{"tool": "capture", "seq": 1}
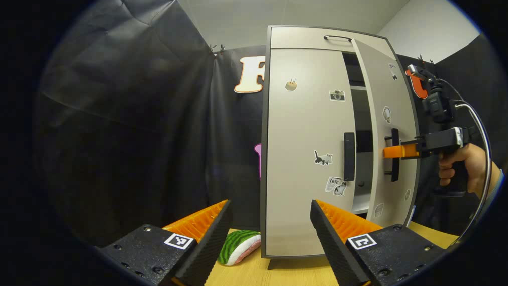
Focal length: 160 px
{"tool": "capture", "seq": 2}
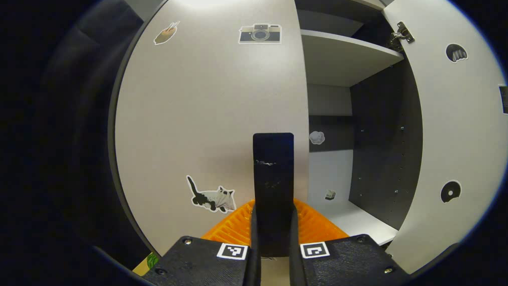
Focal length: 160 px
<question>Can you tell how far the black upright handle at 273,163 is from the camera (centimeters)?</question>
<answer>11.8</answer>
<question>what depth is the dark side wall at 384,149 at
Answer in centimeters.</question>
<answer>29.3</answer>
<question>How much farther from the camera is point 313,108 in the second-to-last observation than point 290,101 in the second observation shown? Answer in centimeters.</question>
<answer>25.8</answer>
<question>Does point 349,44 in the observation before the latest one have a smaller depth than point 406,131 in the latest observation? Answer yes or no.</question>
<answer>No.</answer>
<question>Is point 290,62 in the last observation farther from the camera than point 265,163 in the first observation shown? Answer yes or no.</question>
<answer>No.</answer>
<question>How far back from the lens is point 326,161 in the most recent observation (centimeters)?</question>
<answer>46.1</answer>
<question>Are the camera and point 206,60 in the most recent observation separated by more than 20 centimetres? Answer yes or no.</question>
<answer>No.</answer>
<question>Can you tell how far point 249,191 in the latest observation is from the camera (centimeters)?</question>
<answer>15.7</answer>
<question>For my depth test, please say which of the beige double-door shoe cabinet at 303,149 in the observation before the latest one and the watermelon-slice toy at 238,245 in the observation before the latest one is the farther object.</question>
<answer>watermelon-slice toy</answer>
